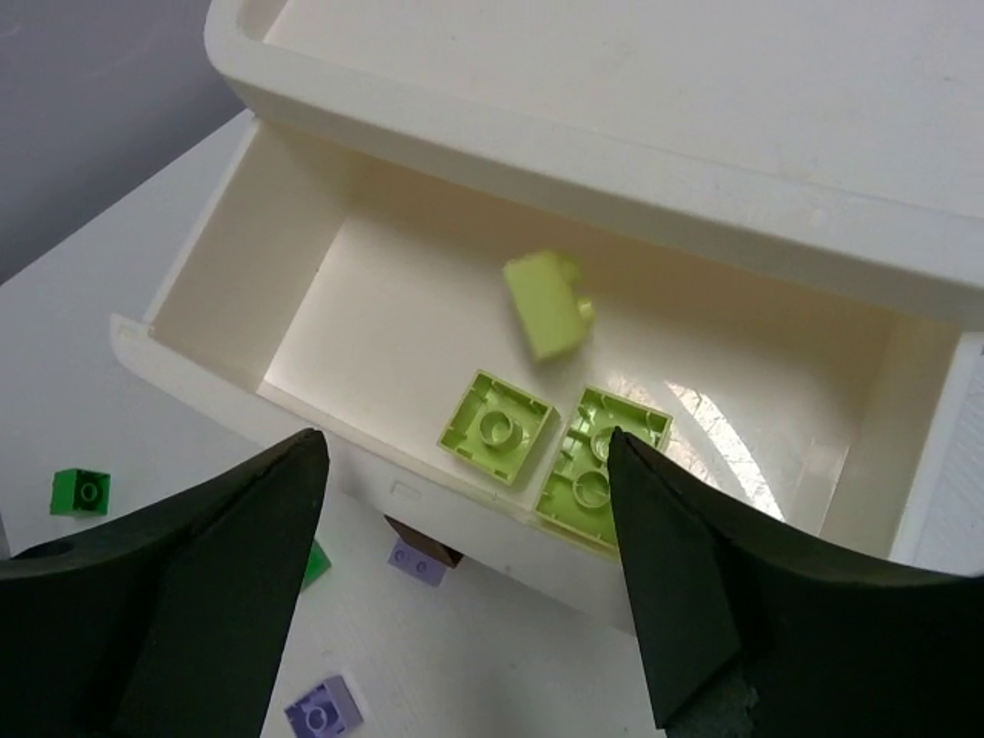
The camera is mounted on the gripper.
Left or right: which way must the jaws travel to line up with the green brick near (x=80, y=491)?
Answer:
left
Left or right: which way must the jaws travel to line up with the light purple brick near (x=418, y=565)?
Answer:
left
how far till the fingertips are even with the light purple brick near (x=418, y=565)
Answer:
about 2.4 in
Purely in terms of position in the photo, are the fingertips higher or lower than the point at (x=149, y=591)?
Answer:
higher
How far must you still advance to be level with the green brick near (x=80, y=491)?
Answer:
about 5.1 in
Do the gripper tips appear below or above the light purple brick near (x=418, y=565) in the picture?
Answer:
above
